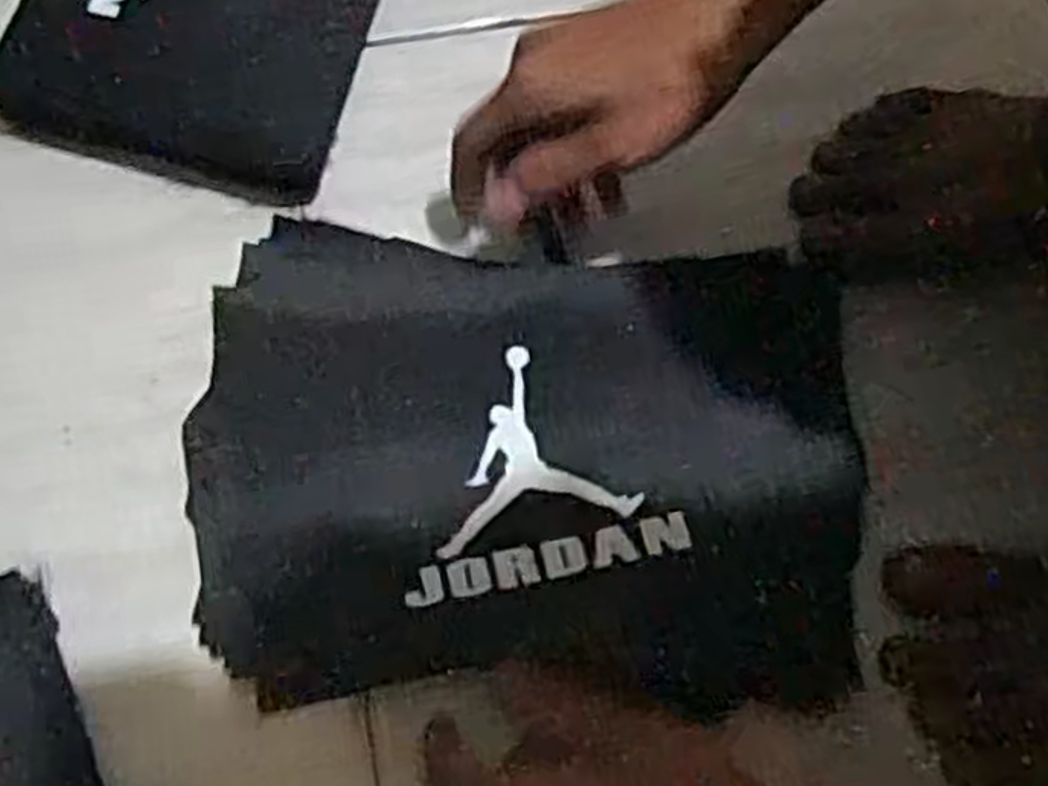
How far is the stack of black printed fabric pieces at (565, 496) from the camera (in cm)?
48.2
